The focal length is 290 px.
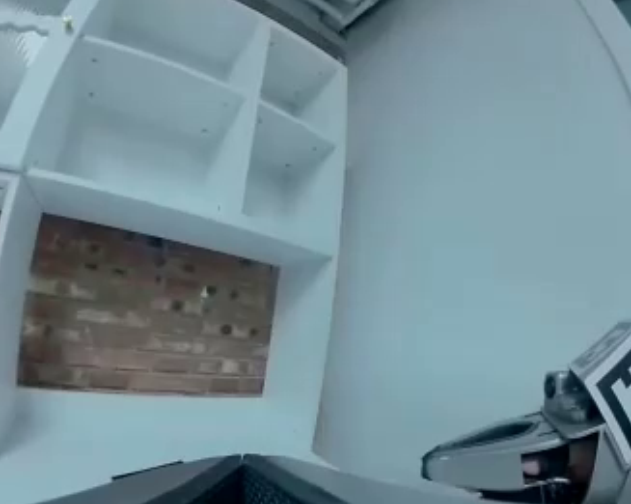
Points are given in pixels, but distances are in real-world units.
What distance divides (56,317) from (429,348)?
3.415 ft

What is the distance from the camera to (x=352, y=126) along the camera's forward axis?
4.398ft

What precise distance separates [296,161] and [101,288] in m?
0.684

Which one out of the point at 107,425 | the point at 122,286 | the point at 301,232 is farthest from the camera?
the point at 301,232

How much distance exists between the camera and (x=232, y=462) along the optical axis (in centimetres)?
8.5

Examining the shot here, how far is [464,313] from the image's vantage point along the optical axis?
2.604 feet

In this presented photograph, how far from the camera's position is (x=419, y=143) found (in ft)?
3.455

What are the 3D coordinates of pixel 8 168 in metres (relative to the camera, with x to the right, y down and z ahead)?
(-0.475, -0.165, 0.314)

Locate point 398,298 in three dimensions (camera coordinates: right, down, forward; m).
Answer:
(0.274, 0.146, 0.960)

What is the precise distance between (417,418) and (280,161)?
883 millimetres

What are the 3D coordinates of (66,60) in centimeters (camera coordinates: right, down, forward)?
(-43.9, -39.8, 39.7)

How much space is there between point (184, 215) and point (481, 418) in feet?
2.837

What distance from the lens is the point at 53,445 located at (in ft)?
1.108

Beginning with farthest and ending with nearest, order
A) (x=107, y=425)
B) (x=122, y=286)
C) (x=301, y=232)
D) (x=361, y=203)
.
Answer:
(x=361, y=203) > (x=301, y=232) > (x=122, y=286) > (x=107, y=425)

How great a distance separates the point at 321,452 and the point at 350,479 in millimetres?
1135

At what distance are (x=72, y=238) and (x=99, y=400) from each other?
43.2 centimetres

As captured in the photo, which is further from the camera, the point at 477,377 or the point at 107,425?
the point at 477,377

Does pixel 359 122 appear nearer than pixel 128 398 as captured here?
No

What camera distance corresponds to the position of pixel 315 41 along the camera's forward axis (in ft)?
4.519

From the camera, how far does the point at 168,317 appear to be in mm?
745

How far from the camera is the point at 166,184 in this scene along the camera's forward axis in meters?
0.726

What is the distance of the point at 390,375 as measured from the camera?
35.13 inches

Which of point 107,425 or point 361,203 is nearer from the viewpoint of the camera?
point 107,425
